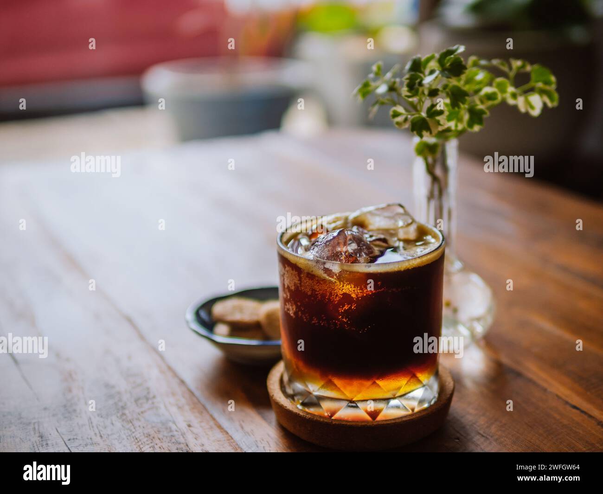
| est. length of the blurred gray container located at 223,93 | 30.4 cm |
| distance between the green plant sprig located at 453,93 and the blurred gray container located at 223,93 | 139.0 cm |
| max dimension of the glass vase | 12.9 cm |
